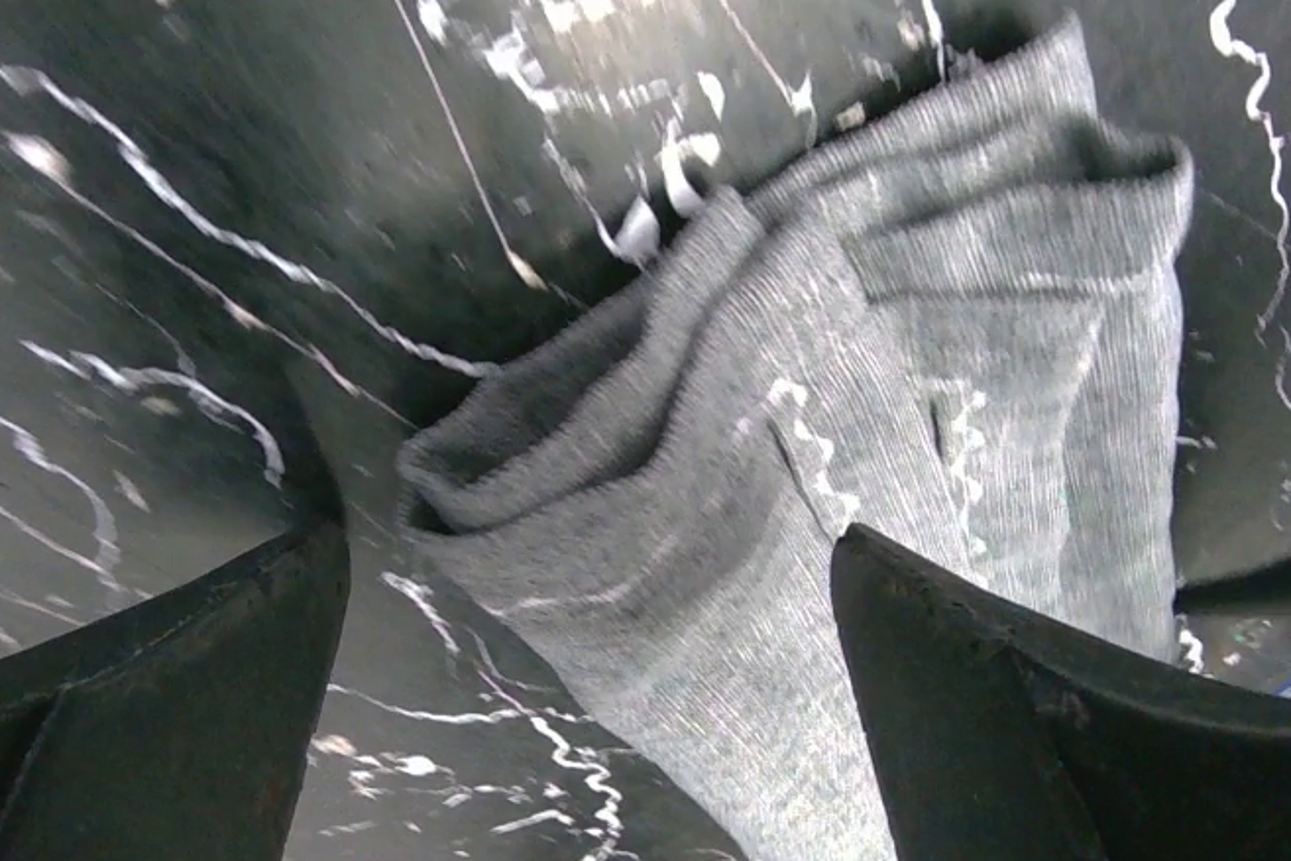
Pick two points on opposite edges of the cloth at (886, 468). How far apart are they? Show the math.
Physical span ~ 14.2 cm
Edge pixels: (592, 713), (1188, 219)
Apparent span = sqrt((1188 - 592)**2 + (713 - 219)**2) = 774 px
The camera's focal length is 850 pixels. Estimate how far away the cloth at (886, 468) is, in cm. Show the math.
Distance = focal length * physical span / apparent span = 850 * 14.2 / 774 = 15.6 cm
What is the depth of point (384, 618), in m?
0.165
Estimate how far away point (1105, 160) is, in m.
0.147
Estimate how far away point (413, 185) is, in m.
0.121
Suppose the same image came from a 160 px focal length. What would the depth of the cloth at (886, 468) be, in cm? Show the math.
Distance = focal length * physical span / apparent span = 160 * 14.2 / 774 = 2.9 cm
